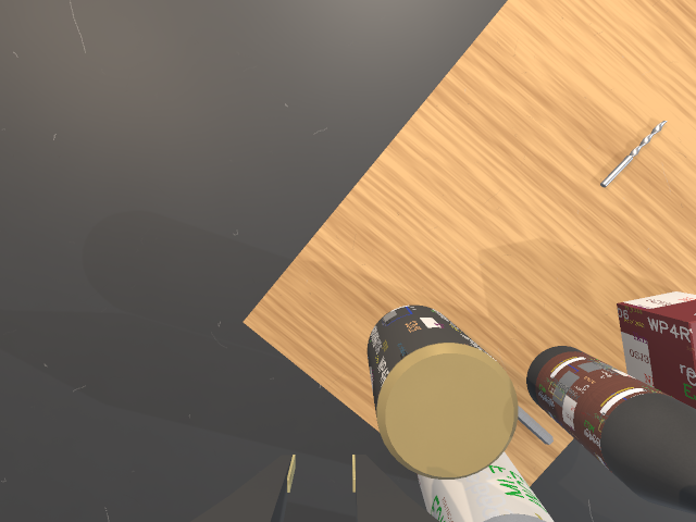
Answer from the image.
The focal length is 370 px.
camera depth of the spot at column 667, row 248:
11.5 inches
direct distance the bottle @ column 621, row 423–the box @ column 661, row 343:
3.7 inches
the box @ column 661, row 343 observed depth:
10.1 inches
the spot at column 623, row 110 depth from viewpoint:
11.2 inches
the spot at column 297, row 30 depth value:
11.1 inches
